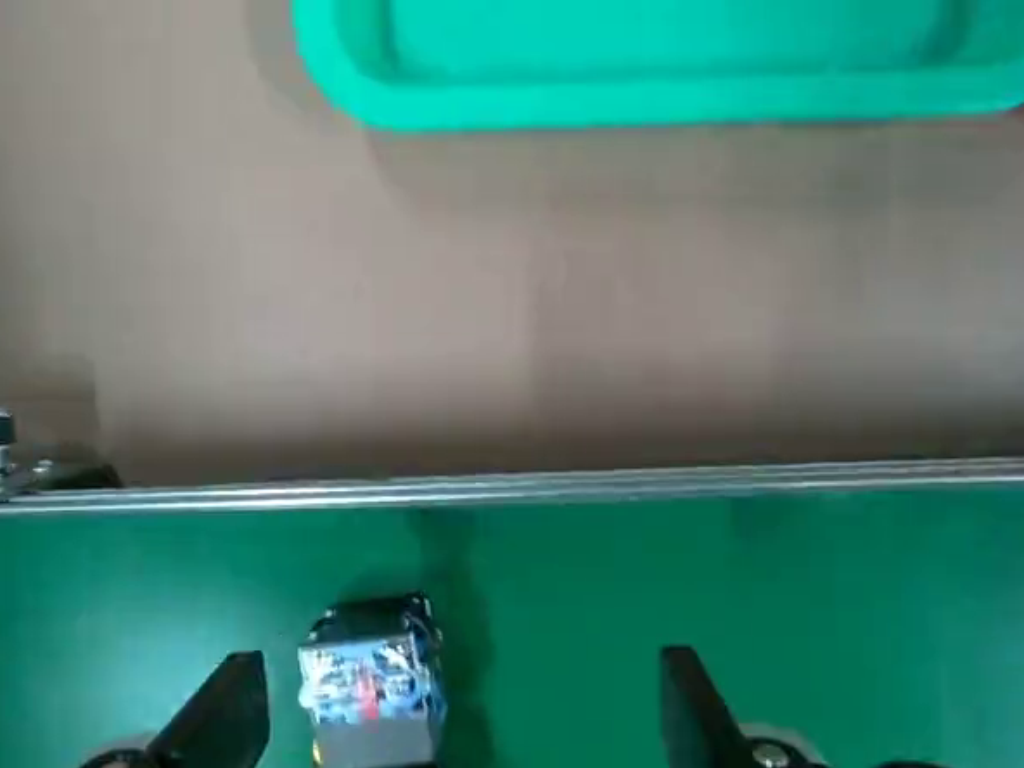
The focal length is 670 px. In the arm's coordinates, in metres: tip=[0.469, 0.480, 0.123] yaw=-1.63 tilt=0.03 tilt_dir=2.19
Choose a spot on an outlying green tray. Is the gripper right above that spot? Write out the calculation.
Outlying green tray: pixel (412, 64)
Where the gripper would land: (482, 571)
Offset right in the picture ≈ -0.028 m
Offset up in the picture ≈ 0.173 m
Picture right, in the arm's axes = (cos(yaw), sin(yaw)) = (cos(-1.63), sin(-1.63)) = (-0.059, -0.998)
Picture up, in the arm's axes = (-sin(yaw), cos(yaw)) = (0.998, -0.059)
Move = offset right × picture right + offset up × picture up = -0.028 × (-0.059, -0.998) + 0.173 × (0.998, -0.059) = (0.174, 0.018) m
New position = tip + move = (0.469, 0.480) + (0.174, 0.018) = (0.643, 0.498) m
Length of the move = √(0.174² + 0.018²) = 0.175 m
Lined up (within 0.02 m)? 0.175 ≥ 0.02, so no
